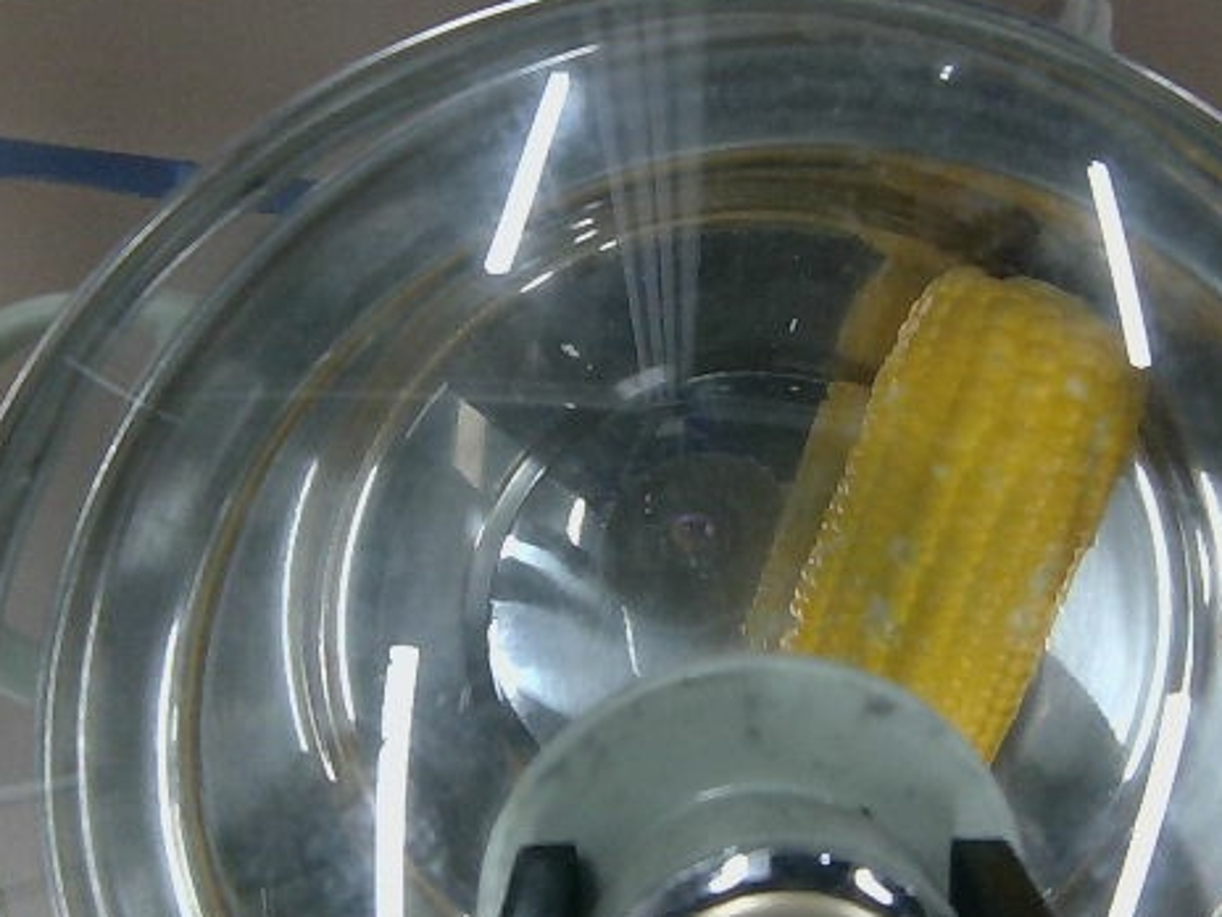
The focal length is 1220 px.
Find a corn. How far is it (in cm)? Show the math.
Location: (986, 491)
Opposite edges: (852, 449), (1083, 553)
Apparent size = sqrt((1083 - 852)^2 + (553 - 449)^2) = 253 px
Actual size ≈ 4.8 cm
Distance from the camera = focal length * actual size / apparent size = 1220 * 4.8 / 253 = 23.1 cm
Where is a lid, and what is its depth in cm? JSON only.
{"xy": [480, 520], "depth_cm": 25.5}
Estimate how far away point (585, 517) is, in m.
0.268
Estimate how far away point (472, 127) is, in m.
0.193
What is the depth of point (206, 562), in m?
0.206
